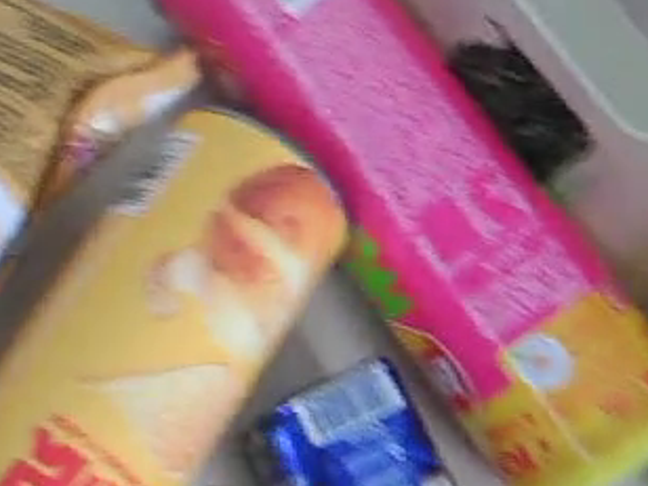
**Question:** Estimate the extra distance from the camera to the pink tube at (426,181) compared with the yellow tube at (89,434). Use centimetres. Use a full sentence.
**Answer:** The range offset of the pink tube at (426,181) beyond the yellow tube at (89,434) is 6.9 cm.

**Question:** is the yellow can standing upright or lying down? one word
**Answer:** lying

**Question:** Find the distance between point (209,209) and the camera. Use centimetres. Use a full sentence.
**Answer:** The estimated depth of point (209,209) from the camera is 29.0 cm.

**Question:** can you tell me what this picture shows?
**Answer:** a blurry close-up of snack-style packages, including a yellow can, a long pink package, a small shiny blue packet and a brownish-gold wrapper, along with something dark near the edge.

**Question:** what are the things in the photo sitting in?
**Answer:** a light grey bin or tray

